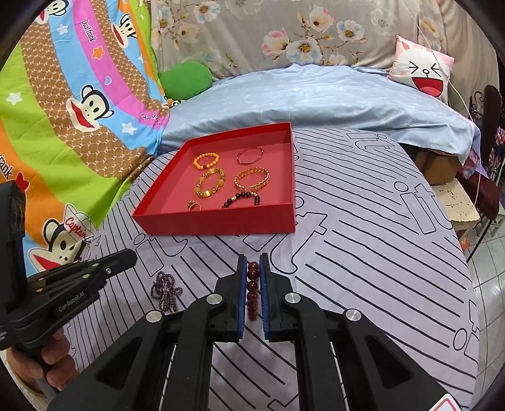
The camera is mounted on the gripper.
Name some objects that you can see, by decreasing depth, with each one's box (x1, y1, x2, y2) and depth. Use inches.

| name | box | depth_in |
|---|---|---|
| green pillow | [159, 61, 212, 100] | 36.2 |
| light blue blanket | [159, 64, 480, 163] | 20.6 |
| red box | [132, 123, 295, 236] | 13.1 |
| gold bracelet | [195, 168, 225, 198] | 12.7 |
| gold bracelet | [234, 167, 270, 192] | 12.1 |

